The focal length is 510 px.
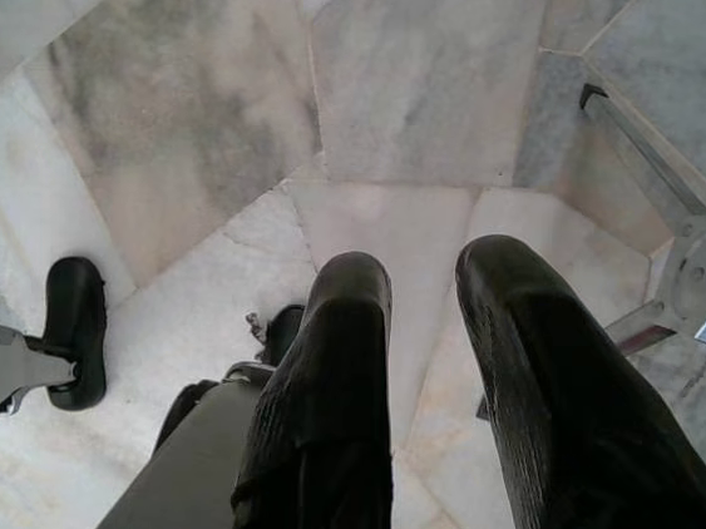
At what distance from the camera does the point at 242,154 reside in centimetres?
63.2

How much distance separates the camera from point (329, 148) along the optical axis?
628 mm

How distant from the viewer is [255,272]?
0.64m

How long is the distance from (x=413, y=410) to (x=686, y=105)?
1.677ft

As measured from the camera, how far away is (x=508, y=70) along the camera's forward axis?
2.024 feet

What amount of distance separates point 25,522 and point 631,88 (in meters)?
0.96

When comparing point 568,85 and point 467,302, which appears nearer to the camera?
point 467,302

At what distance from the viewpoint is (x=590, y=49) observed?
2.016ft

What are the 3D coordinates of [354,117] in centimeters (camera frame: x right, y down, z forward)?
(0.2, -18.1, 62.4)

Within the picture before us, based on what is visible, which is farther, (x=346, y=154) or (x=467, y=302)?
(x=346, y=154)

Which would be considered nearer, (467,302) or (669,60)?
(467,302)

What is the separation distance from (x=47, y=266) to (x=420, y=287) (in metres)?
0.48

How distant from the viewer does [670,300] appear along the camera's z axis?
14.37 inches

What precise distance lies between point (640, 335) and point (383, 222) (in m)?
0.32

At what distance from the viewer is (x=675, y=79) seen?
24.40 inches

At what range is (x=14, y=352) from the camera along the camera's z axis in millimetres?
513

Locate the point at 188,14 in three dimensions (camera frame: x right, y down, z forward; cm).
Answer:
(-20.2, -30.8, 61.9)

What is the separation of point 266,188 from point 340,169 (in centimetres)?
9.5

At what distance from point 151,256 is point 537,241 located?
48.7 cm

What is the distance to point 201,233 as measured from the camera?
25.19 inches

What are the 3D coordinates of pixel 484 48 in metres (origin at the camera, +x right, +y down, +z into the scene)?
(0.160, -0.263, 0.615)
